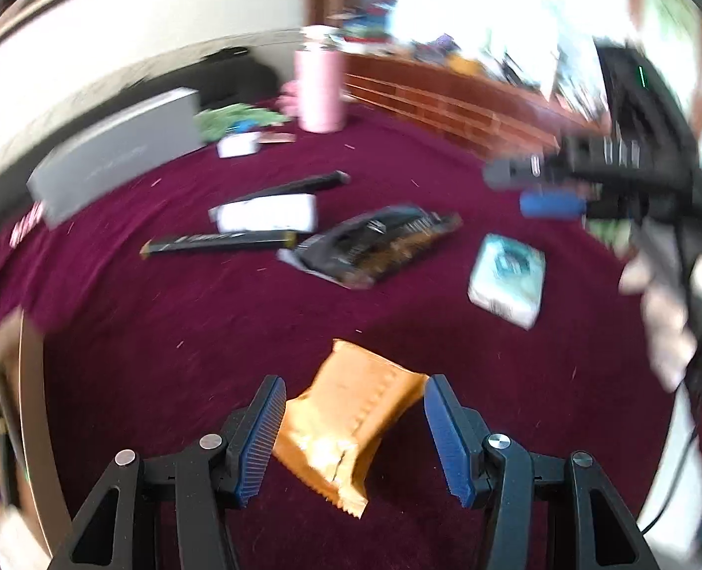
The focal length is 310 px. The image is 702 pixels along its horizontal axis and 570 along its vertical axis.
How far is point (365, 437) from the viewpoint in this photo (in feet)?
0.37

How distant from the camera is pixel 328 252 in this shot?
0.20 m

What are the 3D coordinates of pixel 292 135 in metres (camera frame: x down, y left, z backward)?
(-0.230, 0.089, -0.422)

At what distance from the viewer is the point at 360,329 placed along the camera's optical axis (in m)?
0.19

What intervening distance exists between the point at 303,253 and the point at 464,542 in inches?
7.75

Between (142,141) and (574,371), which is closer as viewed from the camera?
(574,371)

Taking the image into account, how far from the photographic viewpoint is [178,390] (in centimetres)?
15.5

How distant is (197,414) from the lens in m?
0.15

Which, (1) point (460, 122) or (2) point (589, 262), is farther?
(1) point (460, 122)

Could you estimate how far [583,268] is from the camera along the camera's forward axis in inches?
9.52

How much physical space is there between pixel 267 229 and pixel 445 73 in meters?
0.90

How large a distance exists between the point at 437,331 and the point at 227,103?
1485 mm

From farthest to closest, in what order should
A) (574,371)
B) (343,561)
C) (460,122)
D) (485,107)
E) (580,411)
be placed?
(460,122) → (485,107) → (574,371) → (580,411) → (343,561)

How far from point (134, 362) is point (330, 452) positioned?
0.490 ft

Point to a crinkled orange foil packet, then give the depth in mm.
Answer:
(351, 425), 118 mm

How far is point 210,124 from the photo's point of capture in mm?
457

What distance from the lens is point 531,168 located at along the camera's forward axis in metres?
0.14

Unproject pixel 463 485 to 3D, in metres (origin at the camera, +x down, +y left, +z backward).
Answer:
(0.052, -0.030, -0.063)
